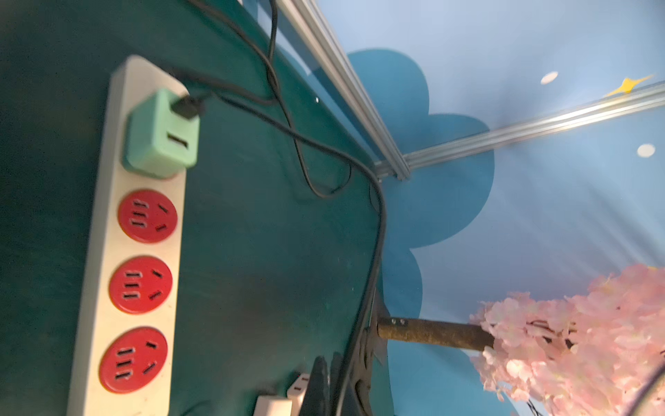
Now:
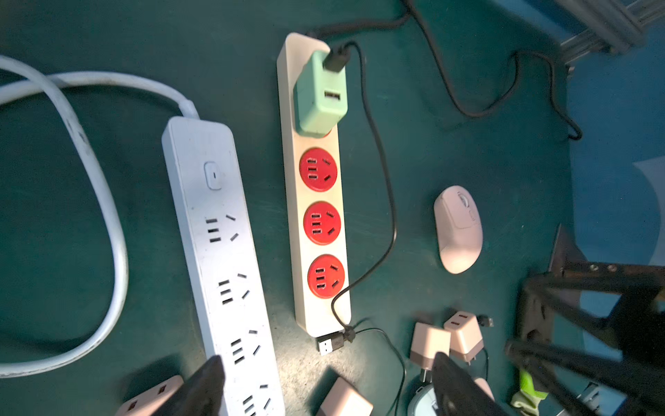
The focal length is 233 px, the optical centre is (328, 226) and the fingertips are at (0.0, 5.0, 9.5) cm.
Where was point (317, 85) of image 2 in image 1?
[158, 123]
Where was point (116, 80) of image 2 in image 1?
out of view
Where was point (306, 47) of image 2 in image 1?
[153, 78]
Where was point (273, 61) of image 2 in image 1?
[106, 74]
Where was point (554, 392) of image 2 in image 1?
out of view
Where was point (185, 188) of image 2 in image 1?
out of view
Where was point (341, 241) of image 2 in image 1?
[169, 308]
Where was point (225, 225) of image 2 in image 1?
out of view
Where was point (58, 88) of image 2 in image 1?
out of view
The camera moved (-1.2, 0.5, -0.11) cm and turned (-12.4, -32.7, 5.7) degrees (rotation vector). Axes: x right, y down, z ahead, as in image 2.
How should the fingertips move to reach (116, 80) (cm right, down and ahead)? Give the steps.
Match in image 1: out of view, so can't triangulate
Depth by eye ~ 16.2 cm
Right of the camera ~ -14.7 cm
Down from the camera ~ -9.5 cm
From the fingertips = (right, down, depth) - fingertips = (-14.7, -9.5, 16.2) - (0.0, 5.0, 9.5) = (-14.7, -14.5, 6.7) cm
Between the fingers? no
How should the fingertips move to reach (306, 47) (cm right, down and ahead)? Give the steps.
Match in image 1: (153, 78)
Lens distortion: small, but non-square pixels can throw off triangulation
Depth by eye ~ 19.9 cm
Right of the camera ~ -1.9 cm
Down from the camera ~ -14.3 cm
From the fingertips = (right, down, depth) - fingertips = (-1.9, -14.3, 19.9) - (0.0, 5.0, 9.5) = (-1.9, -19.3, 10.4) cm
Between the fingers? no
